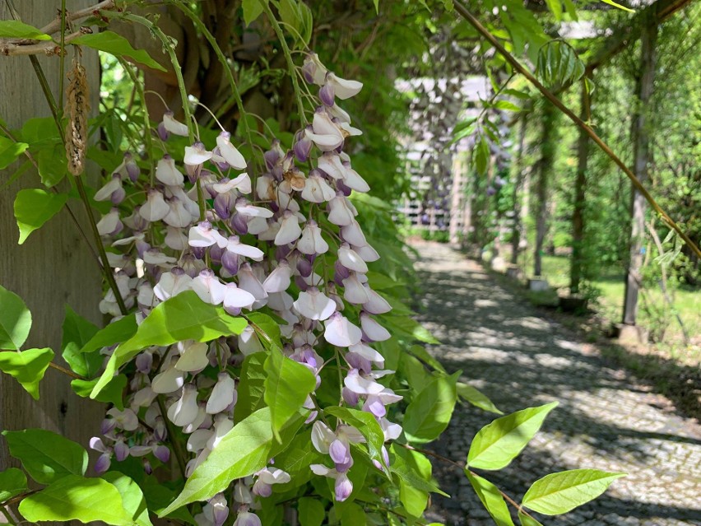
What is the longest measurement of the dried seed pod at [76, 118]? A rough figure will do. Reply in plain English. Answer: At its longest, the dried seed pod at [76, 118] measures roughly 6 cm.
What's the distance from my viewpoint to the green leaf at [173, 330]? A rough figure will do. Reply in plain English. Answer: In this image, the depth of the green leaf at [173, 330] is roughly 45 cm.
Estimate depth: the dried seed pod at [76, 118]. A rough figure will do. Reply in plain English. Answer: Seen from the camera, the dried seed pod at [76, 118] lies at a depth of 51 cm.
